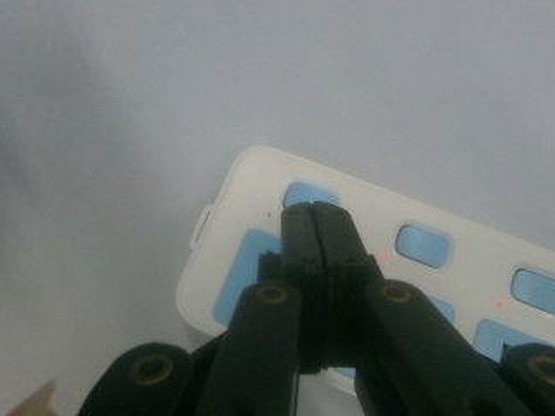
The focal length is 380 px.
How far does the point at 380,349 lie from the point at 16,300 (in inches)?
6.20

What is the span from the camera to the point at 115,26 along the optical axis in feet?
0.610

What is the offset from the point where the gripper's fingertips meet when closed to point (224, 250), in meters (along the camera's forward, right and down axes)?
(0.020, -0.028, 0.008)

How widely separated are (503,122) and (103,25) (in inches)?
7.86

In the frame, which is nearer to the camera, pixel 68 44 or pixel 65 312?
pixel 65 312

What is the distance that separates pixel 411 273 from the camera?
0.428 feet

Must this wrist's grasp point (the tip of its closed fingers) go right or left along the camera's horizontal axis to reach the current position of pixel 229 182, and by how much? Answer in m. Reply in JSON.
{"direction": "left", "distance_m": 0.027}

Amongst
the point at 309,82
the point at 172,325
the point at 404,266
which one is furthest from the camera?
the point at 309,82

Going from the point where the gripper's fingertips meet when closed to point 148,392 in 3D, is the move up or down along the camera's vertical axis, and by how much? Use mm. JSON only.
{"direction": "down", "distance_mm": 19}

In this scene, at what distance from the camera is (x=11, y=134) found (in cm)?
17.3

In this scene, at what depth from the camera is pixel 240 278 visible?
0.425 feet

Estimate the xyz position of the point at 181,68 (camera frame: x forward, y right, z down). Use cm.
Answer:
(18.1, -4.6, -6.7)

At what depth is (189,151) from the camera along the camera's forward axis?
172 mm

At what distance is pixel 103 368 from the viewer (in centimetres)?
15.1

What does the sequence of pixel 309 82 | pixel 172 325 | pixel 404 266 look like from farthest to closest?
pixel 309 82 → pixel 172 325 → pixel 404 266

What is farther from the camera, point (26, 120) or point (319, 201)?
point (26, 120)

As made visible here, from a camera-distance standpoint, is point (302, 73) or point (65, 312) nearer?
point (65, 312)

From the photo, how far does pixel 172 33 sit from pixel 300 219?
0.135m

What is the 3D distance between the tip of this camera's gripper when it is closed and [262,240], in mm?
25

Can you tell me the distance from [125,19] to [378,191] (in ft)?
0.496

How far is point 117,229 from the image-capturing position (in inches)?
6.44

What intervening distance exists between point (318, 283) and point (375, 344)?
18mm

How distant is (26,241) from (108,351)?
6.0 cm

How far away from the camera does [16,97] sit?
0.581 feet

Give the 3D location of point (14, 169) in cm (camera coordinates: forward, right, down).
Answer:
(16.9, -11.9, -1.8)

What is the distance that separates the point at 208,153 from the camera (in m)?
0.172

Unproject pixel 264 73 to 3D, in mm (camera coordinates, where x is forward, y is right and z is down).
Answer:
(180, -6, -64)
